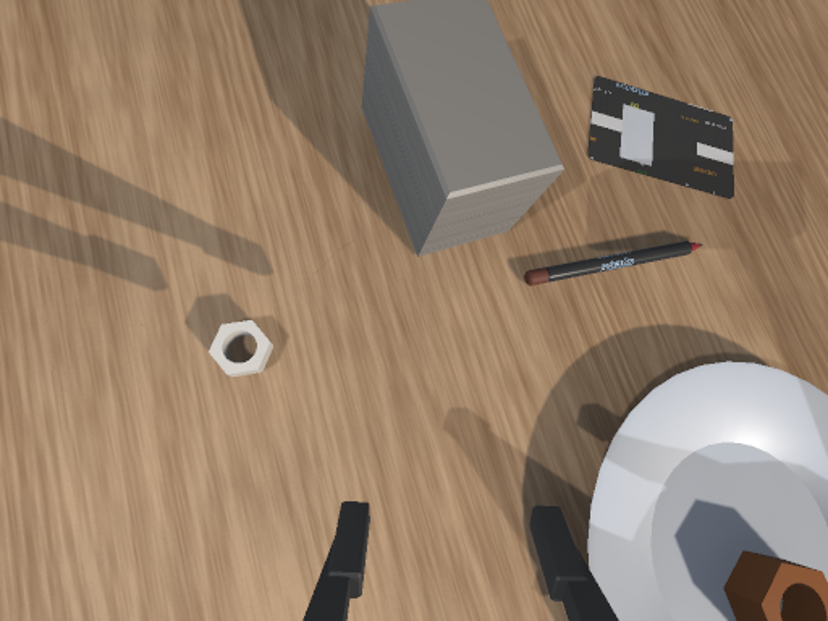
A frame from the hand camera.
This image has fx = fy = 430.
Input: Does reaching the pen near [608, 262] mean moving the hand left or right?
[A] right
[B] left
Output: A
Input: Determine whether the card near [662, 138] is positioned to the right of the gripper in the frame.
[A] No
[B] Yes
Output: B
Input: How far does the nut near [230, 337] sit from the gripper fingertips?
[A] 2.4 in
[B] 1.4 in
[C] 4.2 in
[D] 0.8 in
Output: C
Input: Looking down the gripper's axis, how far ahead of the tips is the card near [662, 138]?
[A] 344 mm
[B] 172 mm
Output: B
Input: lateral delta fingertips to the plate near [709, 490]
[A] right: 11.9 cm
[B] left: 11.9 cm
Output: A
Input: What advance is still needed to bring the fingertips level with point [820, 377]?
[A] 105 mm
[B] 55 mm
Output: A
